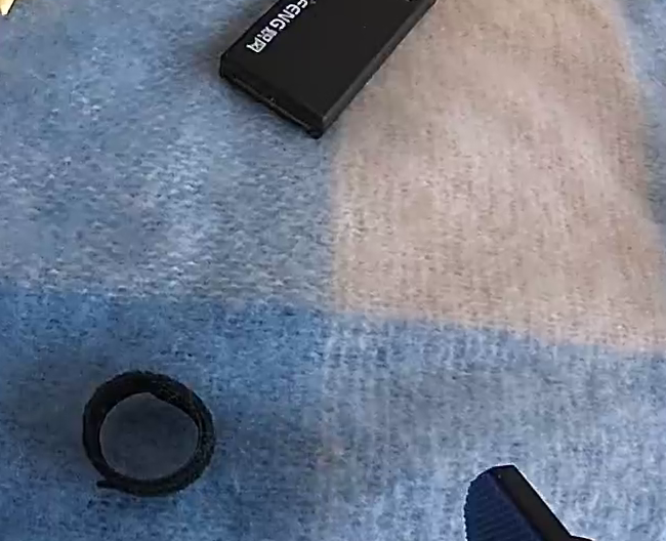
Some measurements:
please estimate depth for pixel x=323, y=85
around 15.5 cm

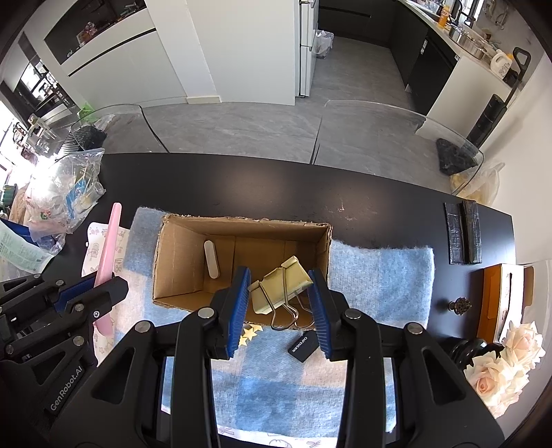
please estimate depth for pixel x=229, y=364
around 28.9 cm

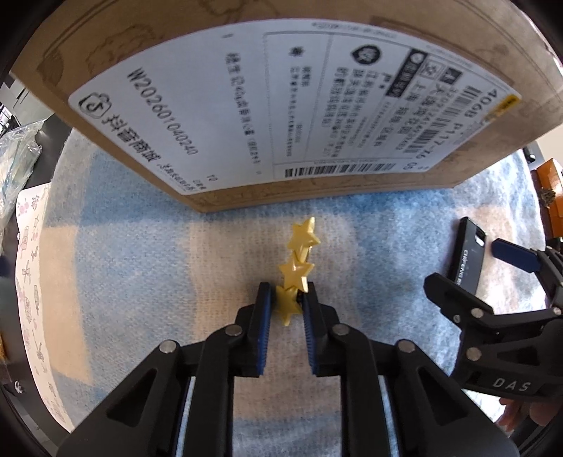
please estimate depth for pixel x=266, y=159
around 7.0 cm

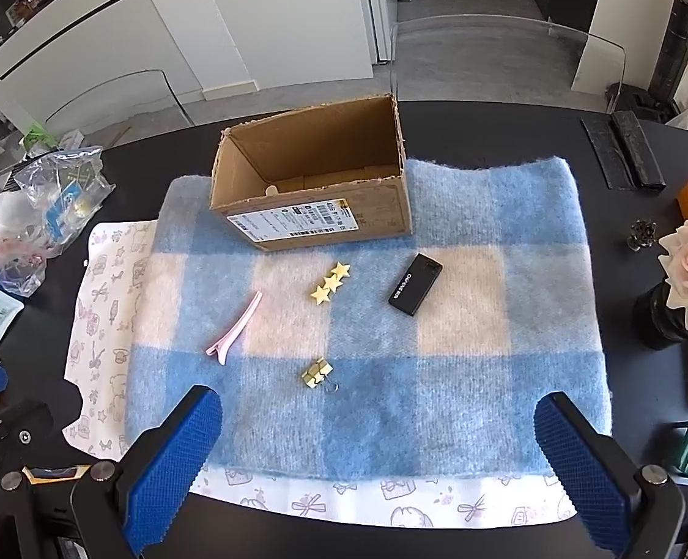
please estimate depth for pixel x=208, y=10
around 126.6 cm

